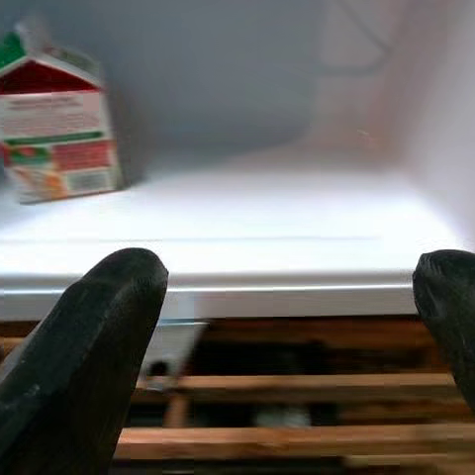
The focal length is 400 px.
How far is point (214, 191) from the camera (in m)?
0.290
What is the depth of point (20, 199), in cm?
26.6
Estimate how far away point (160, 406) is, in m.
0.201
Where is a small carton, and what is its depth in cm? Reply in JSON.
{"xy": [47, 123], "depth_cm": 24.3}
